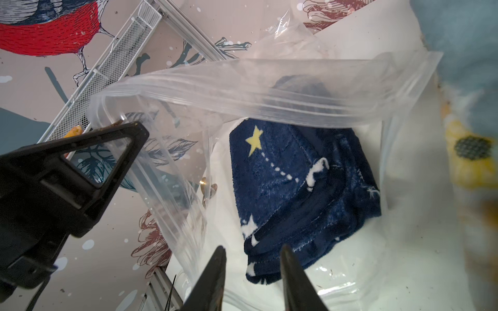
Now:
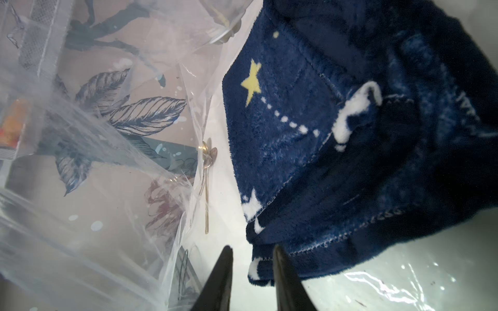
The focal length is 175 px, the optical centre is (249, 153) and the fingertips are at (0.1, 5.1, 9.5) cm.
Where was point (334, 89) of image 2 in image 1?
[308, 157]
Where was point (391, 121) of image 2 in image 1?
[333, 178]
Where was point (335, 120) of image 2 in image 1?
[307, 173]
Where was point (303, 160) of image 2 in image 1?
[288, 196]
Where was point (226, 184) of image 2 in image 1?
[223, 213]
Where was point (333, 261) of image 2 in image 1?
[304, 258]
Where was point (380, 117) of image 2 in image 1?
[328, 175]
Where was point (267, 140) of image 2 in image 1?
[264, 181]
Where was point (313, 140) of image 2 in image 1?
[295, 184]
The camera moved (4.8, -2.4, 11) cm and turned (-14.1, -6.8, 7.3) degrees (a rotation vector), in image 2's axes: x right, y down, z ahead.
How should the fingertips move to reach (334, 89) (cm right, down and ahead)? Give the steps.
Same point in image 1: (308, 157)
Lens distortion: small, but non-square pixels can throw off triangulation
Depth ≈ 16.1 cm
Right of the camera ≈ 7.8 cm
Down from the camera ≈ -5.5 cm
From the fingertips = (right, down, depth) − fingertips = (7.8, -5.5, 16.1) − (0.1, 5.1, 9.5) = (7.7, -10.6, 6.6) cm
Between the fingers? no
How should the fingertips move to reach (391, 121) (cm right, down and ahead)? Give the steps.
Same point in image 1: (333, 178)
Lens distortion: small
Without the rotation = (333, 178) rotated by (14.1, 6.8, -7.3) degrees = (360, 122)
Parallax in x = 360 − 391 = -31 px
Pixels from centre = 360 − 249 = 111 px
Depth = (focal length × move right − pixels from centre × move ahead) / parallax = (175 × 4.8 − 111 × 11) / (-31) = (840 − 1221) / (-31) = -381 / (-31) = 12.3 cm
Right of the camera ≈ 10.0 cm
Down from the camera ≈ -2.1 cm
From the fingertips = (right, down, depth) − fingertips = (10.0, -2.1, 12.3) − (0.1, 5.1, 9.5) = (9.9, -7.2, 2.8) cm
Between the fingers? no
